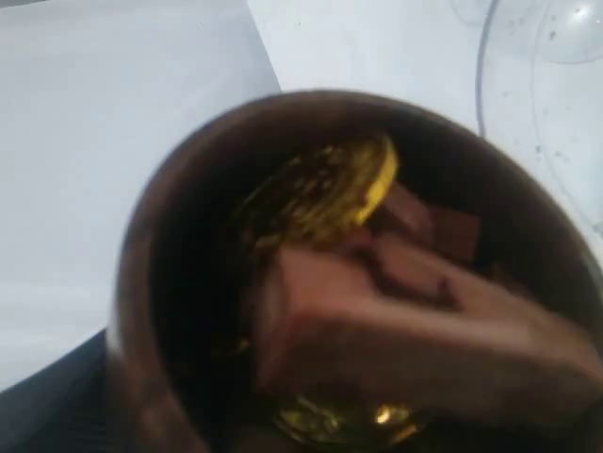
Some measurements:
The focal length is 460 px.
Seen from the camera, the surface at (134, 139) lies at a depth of 0.57 m.
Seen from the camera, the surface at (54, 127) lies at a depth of 0.55 m.
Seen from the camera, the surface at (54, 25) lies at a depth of 0.59 m.
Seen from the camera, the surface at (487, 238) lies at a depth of 0.10 m.
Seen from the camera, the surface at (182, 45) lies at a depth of 0.62 m.
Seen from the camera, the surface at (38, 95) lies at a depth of 0.56 m.
